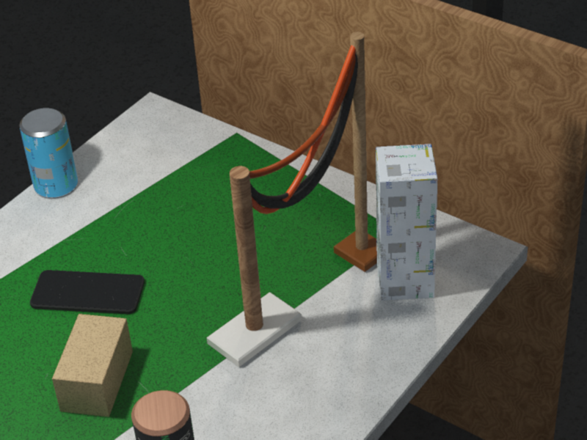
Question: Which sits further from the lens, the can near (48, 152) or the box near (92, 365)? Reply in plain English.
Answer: When the box near (92, 365) and the can near (48, 152) are compared by camera distance, the farther is the can.

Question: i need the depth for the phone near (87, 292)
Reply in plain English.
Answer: From where the picture was taken, the phone near (87, 292) is about 1.8 m away.

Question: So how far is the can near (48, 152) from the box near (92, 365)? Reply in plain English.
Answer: The 3D distance between the can near (48, 152) and the box near (92, 365) comes to 0.4 m.

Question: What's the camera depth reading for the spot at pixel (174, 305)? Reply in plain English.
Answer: The depth of the spot at pixel (174, 305) is 1.8 m.

